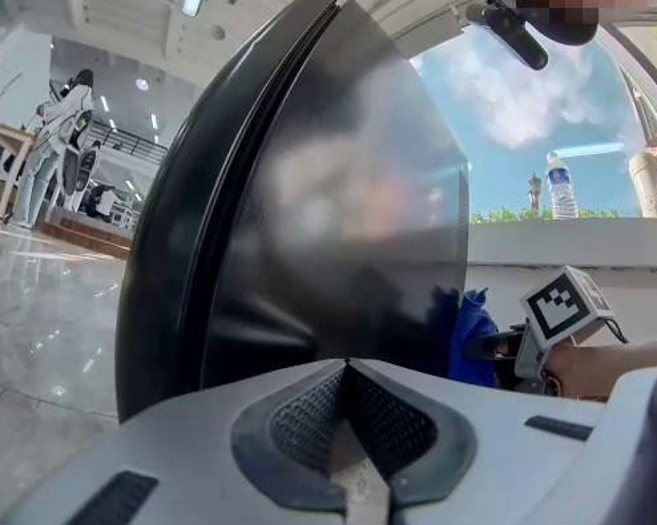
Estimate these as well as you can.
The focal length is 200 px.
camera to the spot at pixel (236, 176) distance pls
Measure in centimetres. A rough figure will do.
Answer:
Around 9 cm.
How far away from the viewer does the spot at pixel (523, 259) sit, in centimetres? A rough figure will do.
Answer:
Roughly 30 cm from the viewpoint.
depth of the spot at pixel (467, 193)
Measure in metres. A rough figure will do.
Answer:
About 0.30 m.
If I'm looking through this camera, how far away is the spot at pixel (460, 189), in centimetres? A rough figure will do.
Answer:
Somewhere near 27 cm.
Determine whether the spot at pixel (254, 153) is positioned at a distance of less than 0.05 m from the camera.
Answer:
no
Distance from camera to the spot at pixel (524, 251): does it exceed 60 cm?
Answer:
no
